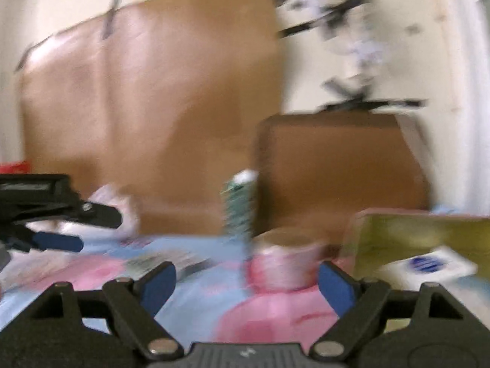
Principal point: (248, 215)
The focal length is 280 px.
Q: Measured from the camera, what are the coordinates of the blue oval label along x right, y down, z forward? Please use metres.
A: 0.235, 0.083, 0.293
